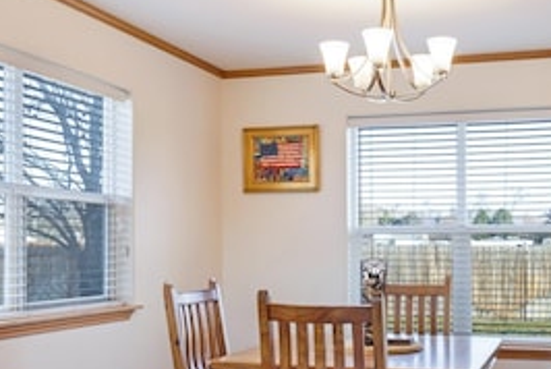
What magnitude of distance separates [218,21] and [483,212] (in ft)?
6.29

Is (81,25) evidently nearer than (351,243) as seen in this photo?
Yes

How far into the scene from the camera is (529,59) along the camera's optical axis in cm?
452

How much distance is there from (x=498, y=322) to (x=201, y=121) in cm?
225

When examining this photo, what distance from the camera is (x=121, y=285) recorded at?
4.20 m

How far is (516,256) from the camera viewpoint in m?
4.55

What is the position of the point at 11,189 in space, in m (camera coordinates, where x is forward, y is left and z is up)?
(3.51, 1.12, -0.04)

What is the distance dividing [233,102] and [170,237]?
113 cm

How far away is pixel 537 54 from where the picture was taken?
4.49 m

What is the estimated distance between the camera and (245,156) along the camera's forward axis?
17.0 ft

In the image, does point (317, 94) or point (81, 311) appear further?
point (317, 94)

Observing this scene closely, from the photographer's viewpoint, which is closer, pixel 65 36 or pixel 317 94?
pixel 65 36

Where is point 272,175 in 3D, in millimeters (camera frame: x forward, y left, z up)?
(5101, 8, 52)

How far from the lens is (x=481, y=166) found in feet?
15.3

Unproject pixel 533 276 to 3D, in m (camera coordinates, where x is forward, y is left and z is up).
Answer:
(4.49, -1.58, -0.56)

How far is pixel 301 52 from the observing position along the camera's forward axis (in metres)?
4.73

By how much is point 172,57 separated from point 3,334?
6.72 feet

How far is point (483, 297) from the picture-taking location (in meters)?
4.60

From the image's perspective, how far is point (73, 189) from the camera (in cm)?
391

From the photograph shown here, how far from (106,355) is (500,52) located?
2807 millimetres

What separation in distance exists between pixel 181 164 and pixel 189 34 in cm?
78
